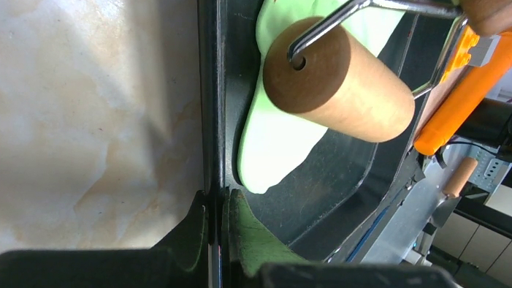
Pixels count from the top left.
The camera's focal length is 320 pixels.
Jaw opening for the rolling pin near (340, 90)? No need to be exact.
=> ~37 mm
Which is further off, the black tray or the rolling pin near (340, 90)?
=> the black tray
how far the rolling pin near (340, 90) from the black tray near (318, 210)
No need to be exact.
=> ~171 mm
